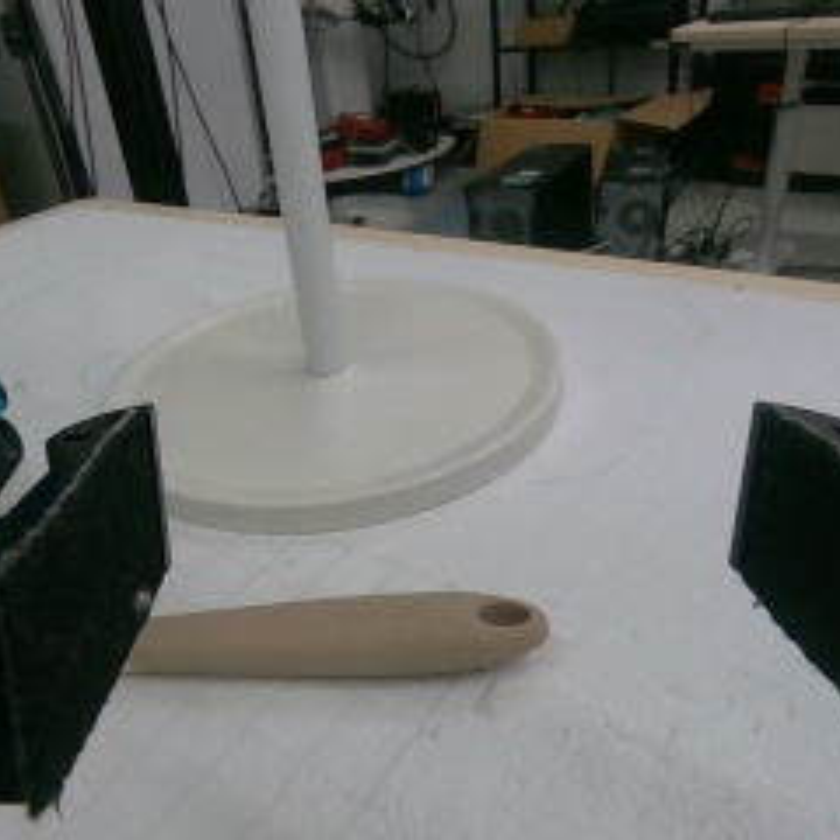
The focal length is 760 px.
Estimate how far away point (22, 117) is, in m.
2.175
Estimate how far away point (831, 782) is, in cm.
17.1
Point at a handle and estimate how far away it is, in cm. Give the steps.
Location: (414, 635)
Edges: (339, 600), (339, 673)
Size in the image = 673 - 600 = 73 px
Real size: about 2.0 cm
Depth = focal length * real size / size in the image = 760 * 2.0 / 73 = 20.8 cm
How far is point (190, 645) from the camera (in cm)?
21.2
